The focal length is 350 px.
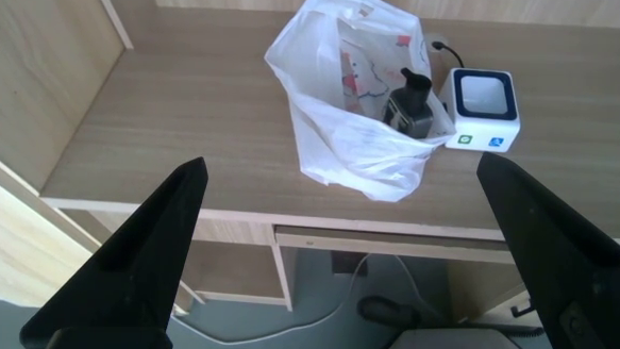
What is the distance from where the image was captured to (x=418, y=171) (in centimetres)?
47.3

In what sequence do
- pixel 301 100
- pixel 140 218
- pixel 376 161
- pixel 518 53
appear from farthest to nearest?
pixel 518 53 > pixel 301 100 > pixel 376 161 > pixel 140 218

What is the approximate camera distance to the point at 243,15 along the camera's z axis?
0.738m

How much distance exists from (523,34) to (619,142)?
27.9 centimetres

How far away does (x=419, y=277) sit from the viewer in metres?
1.139

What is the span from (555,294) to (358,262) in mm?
1110

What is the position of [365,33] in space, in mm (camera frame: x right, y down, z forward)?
(94, -240, 616)

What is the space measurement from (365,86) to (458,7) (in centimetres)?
28.8

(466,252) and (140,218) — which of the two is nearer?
(140,218)

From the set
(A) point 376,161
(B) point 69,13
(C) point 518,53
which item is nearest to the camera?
(A) point 376,161

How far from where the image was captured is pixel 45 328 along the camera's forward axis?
67 millimetres

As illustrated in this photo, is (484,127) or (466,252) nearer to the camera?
(484,127)

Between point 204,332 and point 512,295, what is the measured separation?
82.2 centimetres

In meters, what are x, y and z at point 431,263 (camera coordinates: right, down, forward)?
(0.396, 0.293, 1.165)

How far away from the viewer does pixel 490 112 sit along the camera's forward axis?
51.2cm

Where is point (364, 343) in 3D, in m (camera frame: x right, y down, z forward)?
(0.156, 0.489, 1.022)

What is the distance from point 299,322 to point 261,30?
80.9cm

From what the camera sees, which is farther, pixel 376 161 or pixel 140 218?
pixel 376 161

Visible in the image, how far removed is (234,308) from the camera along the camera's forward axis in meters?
1.078

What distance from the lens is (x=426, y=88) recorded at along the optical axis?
0.429m

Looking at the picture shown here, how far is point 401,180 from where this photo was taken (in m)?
0.451

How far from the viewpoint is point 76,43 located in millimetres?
547

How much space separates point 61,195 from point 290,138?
13.05 inches
